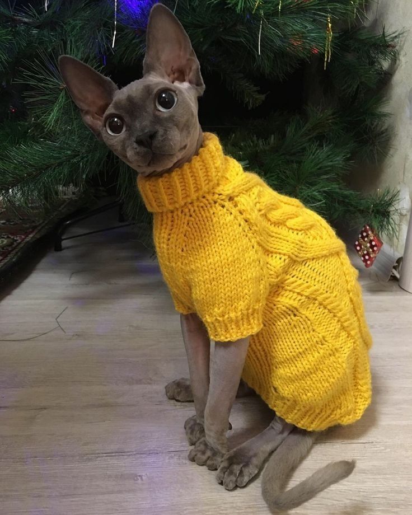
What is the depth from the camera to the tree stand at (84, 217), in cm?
152.2
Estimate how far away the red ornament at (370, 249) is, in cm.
115.7
